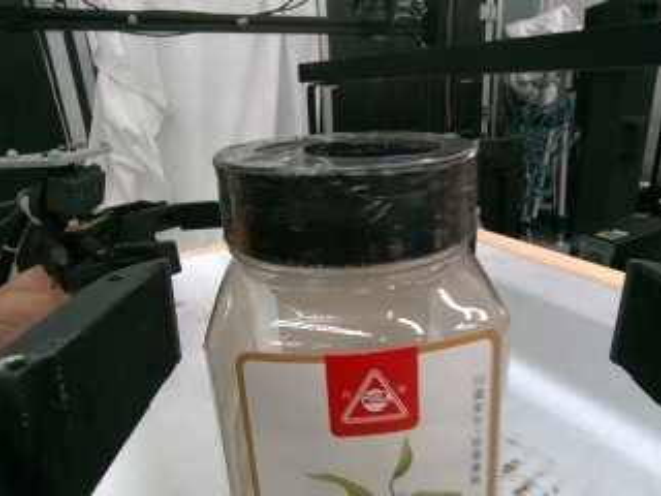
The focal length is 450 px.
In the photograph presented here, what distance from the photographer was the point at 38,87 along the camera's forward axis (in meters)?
1.520

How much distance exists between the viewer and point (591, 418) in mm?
269

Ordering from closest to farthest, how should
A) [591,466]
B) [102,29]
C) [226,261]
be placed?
[591,466]
[226,261]
[102,29]

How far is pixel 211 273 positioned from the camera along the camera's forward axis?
1.735 feet

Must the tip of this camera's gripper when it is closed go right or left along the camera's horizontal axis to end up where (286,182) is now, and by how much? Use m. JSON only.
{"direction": "left", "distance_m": 0.023}

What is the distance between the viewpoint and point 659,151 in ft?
8.775

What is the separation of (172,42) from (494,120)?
5.515 feet

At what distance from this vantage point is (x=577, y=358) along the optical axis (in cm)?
32.6

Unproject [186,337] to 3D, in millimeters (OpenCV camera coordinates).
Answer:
(-125, 79, 399)

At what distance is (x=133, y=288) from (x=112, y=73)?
173.4 centimetres

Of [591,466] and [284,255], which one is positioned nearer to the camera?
[284,255]

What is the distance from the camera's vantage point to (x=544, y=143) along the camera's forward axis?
2.191 metres

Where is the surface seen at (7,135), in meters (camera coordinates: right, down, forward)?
(-1.058, -0.370, 1.516)

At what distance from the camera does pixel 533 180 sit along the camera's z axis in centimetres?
221.8

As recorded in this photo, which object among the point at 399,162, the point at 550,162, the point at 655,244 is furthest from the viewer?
the point at 550,162

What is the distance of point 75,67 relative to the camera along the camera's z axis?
1.539 metres

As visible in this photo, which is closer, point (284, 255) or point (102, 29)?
point (284, 255)

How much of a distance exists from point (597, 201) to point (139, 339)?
8.283ft

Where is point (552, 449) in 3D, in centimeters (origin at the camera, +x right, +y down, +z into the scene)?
(12.7, 11.6, 25.0)

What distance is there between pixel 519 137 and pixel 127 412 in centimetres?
243.1

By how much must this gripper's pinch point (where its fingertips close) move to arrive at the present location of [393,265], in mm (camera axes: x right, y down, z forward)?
(-2, -3, -21)

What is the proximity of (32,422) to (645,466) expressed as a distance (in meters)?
0.289

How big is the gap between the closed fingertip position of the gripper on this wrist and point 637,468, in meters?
0.224

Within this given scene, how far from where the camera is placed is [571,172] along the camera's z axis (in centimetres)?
231.0

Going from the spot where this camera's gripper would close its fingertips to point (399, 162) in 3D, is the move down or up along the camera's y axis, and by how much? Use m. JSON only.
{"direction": "up", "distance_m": 0.023}

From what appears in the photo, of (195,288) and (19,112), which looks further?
(19,112)

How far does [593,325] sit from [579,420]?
0.125 m
